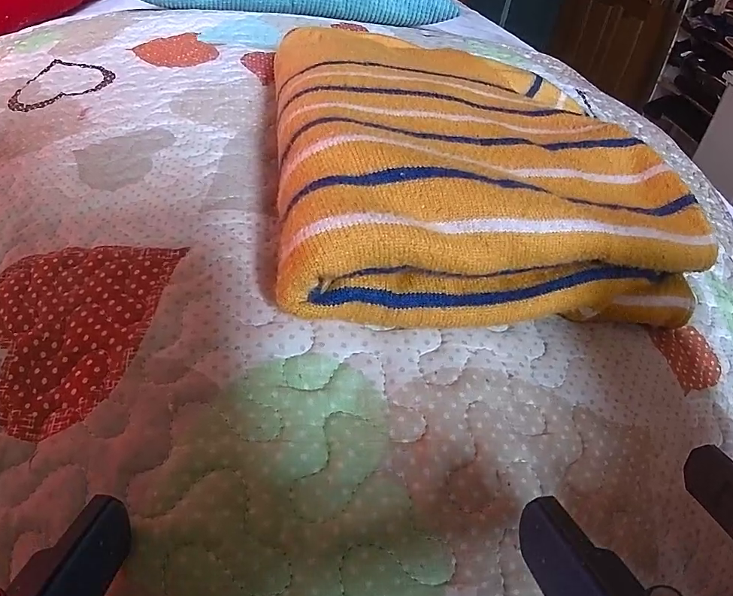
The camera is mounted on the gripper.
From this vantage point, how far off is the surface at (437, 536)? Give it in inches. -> Roughly 4.6 inches
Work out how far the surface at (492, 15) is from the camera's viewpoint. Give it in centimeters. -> Roughly 269.6 centimeters
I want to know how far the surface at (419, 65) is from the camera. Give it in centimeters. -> Roughly 26.8 centimeters
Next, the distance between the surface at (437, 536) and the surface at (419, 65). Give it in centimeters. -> Roughly 26.4 centimeters
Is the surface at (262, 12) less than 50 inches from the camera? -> Yep
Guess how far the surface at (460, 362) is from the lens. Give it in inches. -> Roughly 6.5 inches
